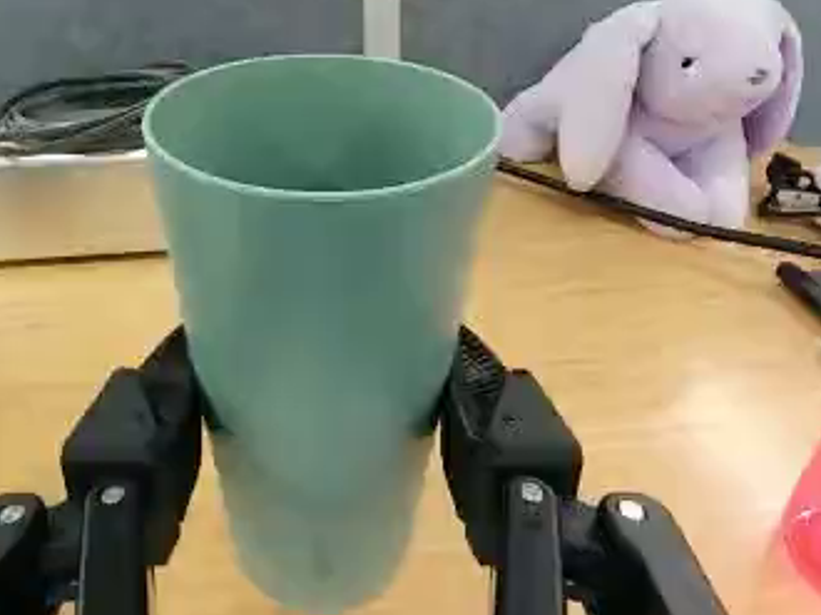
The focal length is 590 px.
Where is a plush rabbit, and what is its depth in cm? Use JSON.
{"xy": [677, 90], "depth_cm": 47.2}
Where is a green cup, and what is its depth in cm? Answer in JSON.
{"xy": [339, 322], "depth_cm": 11.7}
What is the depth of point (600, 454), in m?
0.330
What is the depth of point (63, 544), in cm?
11.9
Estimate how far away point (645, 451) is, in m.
0.330
